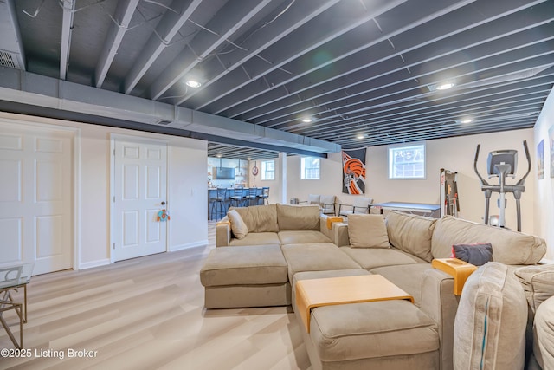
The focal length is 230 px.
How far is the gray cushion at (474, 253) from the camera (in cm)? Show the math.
Edge pixels: (451, 256), (492, 254)
Actual span ≈ 29.0 cm
Span in pixels = √((492 − 451)² + (256 − 254)²) = 41 px
Distance from the camera = focal length × actual span / span in pixels = 230 × 29.0 / 41 = 162.7 cm
